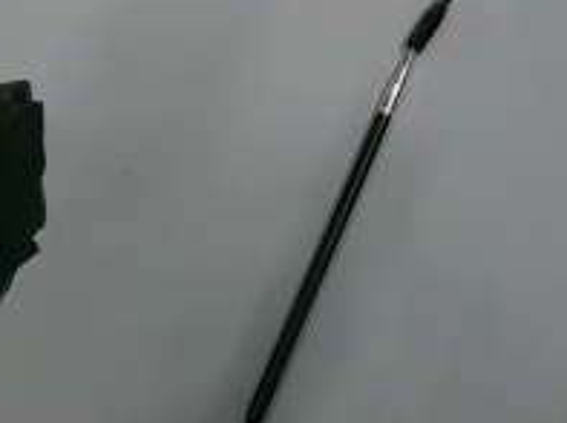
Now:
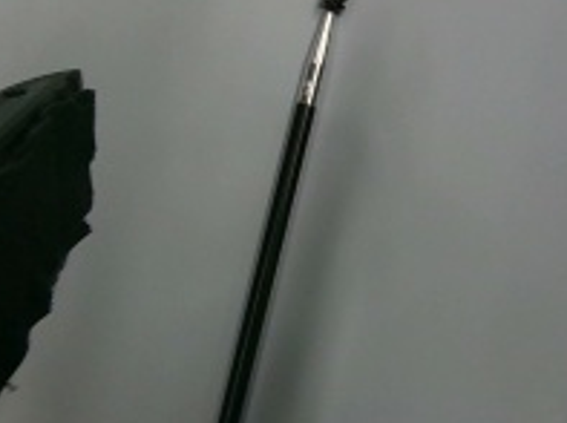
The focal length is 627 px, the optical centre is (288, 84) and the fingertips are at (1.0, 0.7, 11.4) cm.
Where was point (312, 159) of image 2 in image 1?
[382, 161]
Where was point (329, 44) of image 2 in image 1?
[409, 73]
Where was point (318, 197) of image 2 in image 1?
[384, 192]
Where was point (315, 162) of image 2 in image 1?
[384, 165]
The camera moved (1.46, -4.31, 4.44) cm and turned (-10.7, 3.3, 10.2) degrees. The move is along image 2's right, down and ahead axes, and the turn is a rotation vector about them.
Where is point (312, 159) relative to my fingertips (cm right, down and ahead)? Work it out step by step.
In image 1: (382, 161)
Lens distortion: small
Without the rotation = (382, 161) rotated by (10.7, -3.3, -10.2) degrees = (347, 29)
Parallax in y = 29 - 159 = -130 px
Pixels from centre = 29 - 84 = -55 px
Depth = (focal length * move down - pixels from centre * move ahead) / parallax = (627 * (-4.31) - (-55) * 4.44) / (-130) = (-2702.37 - (-244.2)) / (-130) = -2458.17 / (-130) = 18.9 cm
Right of the camera = (x - centre x) * depth / focal length = (312 - 288) * 18.9 / 627 = 0.7 cm
Down from the camera = (y - centre y) * depth / focal length = (159 - 84) * 18.9 / 627 = 2.3 cm
From the fingertips = (right, down, depth) - fingertips = (0.7, 2.3, 18.9) - (1.0, 0.7, 11.4) = (-0.3, 1.6, 7.5) cm
Between the fingers? no
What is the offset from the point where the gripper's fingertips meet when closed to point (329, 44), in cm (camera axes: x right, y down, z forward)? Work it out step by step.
In image 1: (409, 73)
Lens distortion: small
Without the rotation = (409, 73) rotated by (10.7, -3.3, -10.2) degrees = (360, -63)
Parallax in y = -63 - 44 = -107 px
Pixels from centre = -63 - 84 = -147 px
Depth = (focal length * move down - pixels from centre * move ahead) / parallax = (627 * (-4.31) - (-147) * 4.44) / (-107) = (-2702.37 - (-652.68)) / (-107) = -2049.69 / (-107) = 19.2 cm
Right of the camera = (x - centre x) * depth / focal length = (329 - 288) * 19.2 / 627 = 1.3 cm
Down from the camera = (y - centre y) * depth / focal length = (44 - 84) * 19.2 / 627 = -1.2 cm
From the fingertips = (right, down, depth) - fingertips = (1.3, -1.2, 19.2) - (1.0, 0.7, 11.4) = (0.3, -1.9, 7.8) cm
Between the fingers? no
